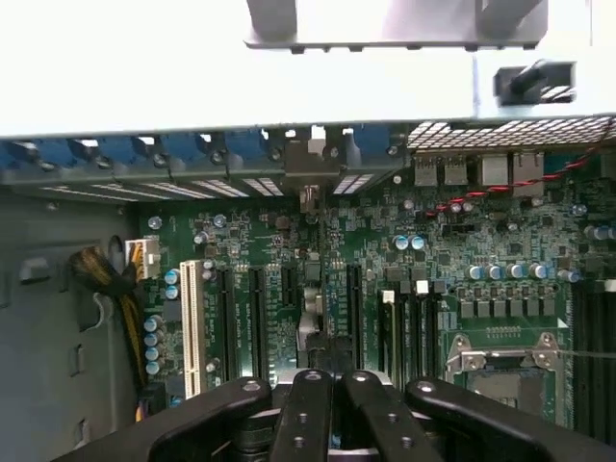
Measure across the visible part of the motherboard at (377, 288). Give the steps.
Actual span ≈ 27.1 cm
Endpoints: (161, 278), (588, 299)
Span in pixels = √((588 - 161)² + (299 - 278)²) = 428 px
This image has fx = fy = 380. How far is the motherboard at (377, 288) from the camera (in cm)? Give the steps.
Distance from the camera = focal length × actual span / span in pixels = 380 × 27.1 / 428 = 24.1 cm
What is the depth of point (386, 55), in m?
0.09
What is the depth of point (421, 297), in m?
0.23
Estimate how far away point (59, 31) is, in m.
0.25
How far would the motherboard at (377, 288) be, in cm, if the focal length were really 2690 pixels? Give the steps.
Distance from the camera = focal length × actual span / span in pixels = 2690 × 27.1 / 428 = 170.3 cm
